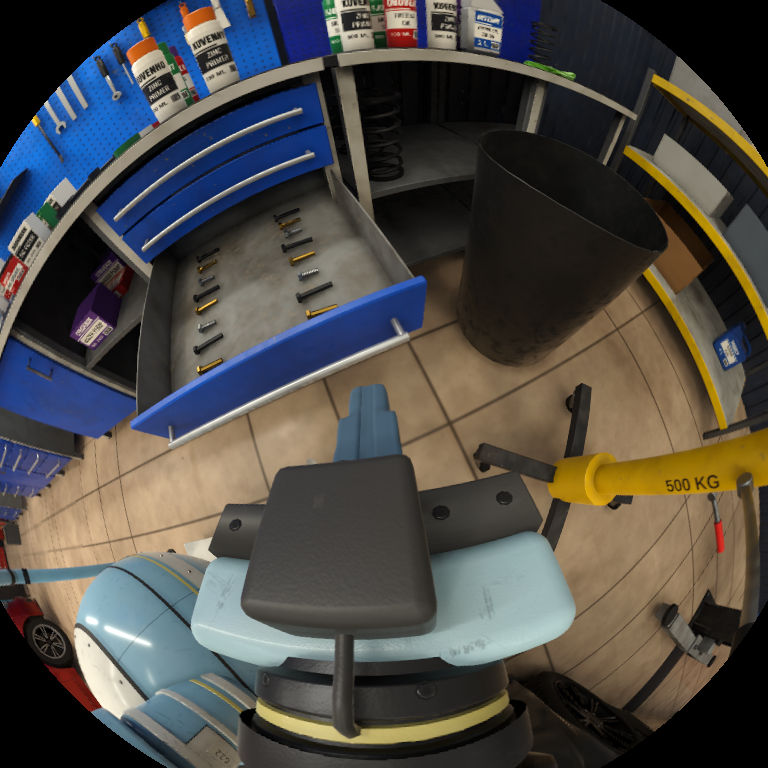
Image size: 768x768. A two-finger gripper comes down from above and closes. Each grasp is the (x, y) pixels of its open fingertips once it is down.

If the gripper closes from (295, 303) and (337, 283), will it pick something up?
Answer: Yes

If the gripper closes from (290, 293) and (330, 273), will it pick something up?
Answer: No

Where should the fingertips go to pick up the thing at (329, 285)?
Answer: [[296, 303], [336, 282]]

